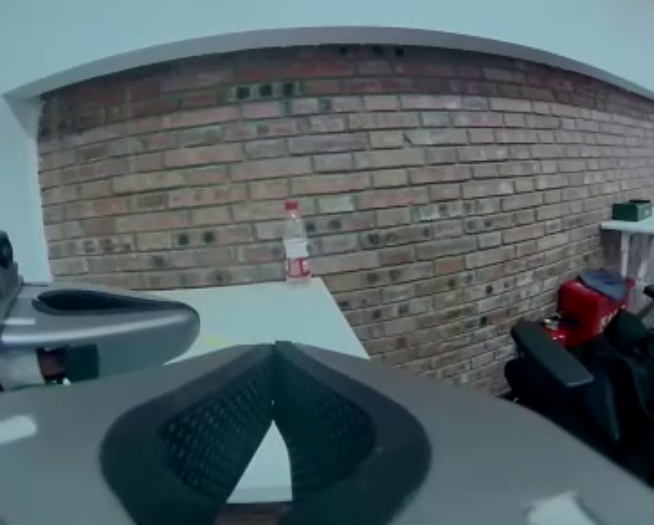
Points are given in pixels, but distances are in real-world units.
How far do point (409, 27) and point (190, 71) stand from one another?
0.642 meters

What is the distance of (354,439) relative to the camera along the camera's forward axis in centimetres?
7.4

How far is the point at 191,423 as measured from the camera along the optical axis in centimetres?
6.5

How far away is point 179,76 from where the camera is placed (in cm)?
60.1

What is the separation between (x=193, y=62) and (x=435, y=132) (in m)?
0.776

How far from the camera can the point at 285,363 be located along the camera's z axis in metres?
0.101

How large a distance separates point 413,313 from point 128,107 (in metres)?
1.099

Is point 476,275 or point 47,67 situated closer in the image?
point 47,67

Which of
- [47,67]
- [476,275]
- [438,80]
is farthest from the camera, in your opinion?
[476,275]

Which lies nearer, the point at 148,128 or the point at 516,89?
the point at 148,128

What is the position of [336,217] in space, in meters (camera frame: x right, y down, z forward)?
(0.027, -0.128, 0.777)

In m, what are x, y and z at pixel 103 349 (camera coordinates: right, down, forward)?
(-0.094, 0.042, 0.094)

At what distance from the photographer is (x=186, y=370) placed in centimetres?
7.8

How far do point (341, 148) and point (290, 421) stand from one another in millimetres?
749

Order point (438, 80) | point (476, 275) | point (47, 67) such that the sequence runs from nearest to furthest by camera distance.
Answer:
point (47, 67) < point (438, 80) < point (476, 275)

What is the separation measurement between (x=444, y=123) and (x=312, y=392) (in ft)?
3.041

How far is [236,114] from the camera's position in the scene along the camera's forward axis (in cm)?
66.4

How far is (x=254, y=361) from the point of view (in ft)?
0.317

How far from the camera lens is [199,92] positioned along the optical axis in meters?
0.626

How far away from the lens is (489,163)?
0.843 meters

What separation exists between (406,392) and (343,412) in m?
0.019

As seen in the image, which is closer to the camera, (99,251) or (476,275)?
(99,251)

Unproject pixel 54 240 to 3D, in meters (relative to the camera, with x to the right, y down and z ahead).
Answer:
(-0.870, -0.035, 0.619)
